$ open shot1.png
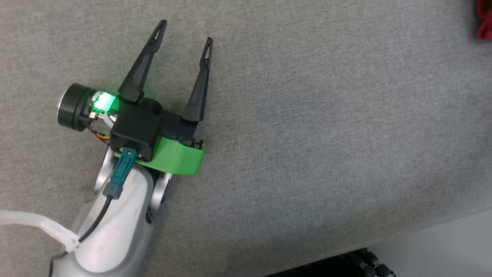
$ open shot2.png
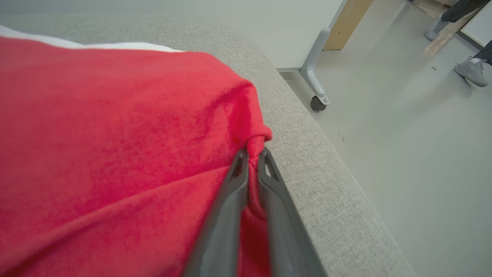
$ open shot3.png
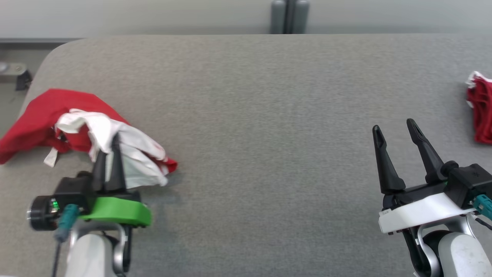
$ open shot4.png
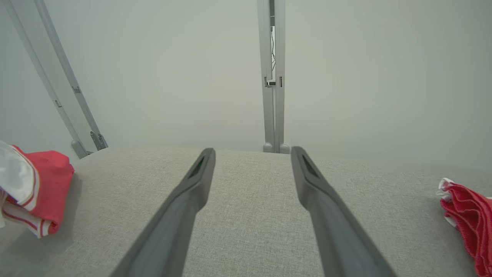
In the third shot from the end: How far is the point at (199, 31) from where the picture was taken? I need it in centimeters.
23.6 centimetres
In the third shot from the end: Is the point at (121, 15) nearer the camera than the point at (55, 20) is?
No
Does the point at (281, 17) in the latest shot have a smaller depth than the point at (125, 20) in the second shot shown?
No
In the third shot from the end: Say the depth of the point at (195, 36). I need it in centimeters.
22.7 centimetres
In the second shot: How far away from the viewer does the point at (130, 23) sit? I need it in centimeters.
20.4 centimetres
